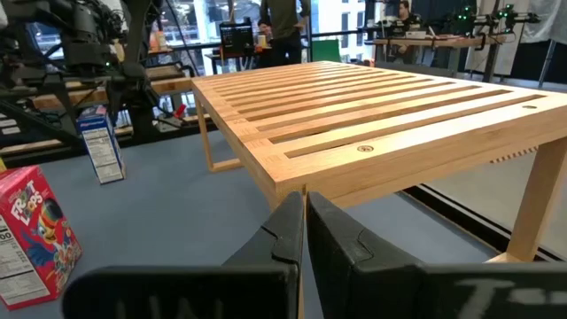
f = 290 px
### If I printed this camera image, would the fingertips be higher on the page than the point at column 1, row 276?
yes

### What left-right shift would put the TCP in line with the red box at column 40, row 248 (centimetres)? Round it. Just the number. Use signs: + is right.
-25

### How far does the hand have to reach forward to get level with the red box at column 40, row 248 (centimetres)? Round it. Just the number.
14

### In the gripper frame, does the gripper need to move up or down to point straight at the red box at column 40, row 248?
down

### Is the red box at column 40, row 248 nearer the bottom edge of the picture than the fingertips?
yes

